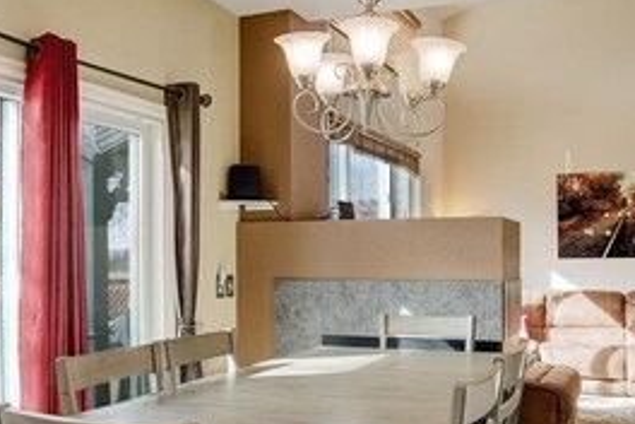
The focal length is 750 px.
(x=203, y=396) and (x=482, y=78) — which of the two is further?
(x=482, y=78)

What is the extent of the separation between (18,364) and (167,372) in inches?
33.3

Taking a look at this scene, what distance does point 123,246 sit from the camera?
3723 mm

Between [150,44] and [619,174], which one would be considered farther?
[619,174]

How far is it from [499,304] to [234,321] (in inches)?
61.3

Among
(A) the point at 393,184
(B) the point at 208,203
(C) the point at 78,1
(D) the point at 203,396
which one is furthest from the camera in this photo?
(A) the point at 393,184

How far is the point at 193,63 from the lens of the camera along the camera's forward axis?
414 cm

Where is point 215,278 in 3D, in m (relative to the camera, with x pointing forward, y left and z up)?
(4.27, 0.58, -0.39)

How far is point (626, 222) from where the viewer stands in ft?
24.5

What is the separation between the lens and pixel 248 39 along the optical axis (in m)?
4.60

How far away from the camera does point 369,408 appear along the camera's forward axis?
2.05m

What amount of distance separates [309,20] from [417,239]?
5.16ft

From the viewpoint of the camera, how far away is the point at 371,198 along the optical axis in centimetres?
659

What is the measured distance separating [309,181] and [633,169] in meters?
4.28

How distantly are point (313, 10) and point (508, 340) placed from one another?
2.22m

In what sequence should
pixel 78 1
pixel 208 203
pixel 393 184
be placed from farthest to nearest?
pixel 393 184
pixel 208 203
pixel 78 1

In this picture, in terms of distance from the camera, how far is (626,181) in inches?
296

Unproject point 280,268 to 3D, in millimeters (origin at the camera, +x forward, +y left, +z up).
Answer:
(4441, 219, -346)

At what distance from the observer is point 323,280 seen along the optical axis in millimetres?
4364

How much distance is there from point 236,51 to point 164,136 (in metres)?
0.97

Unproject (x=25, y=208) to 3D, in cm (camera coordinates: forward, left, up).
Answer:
(292, 113, 1)

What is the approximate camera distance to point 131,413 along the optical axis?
6.55 ft

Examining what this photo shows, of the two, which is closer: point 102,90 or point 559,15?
point 102,90
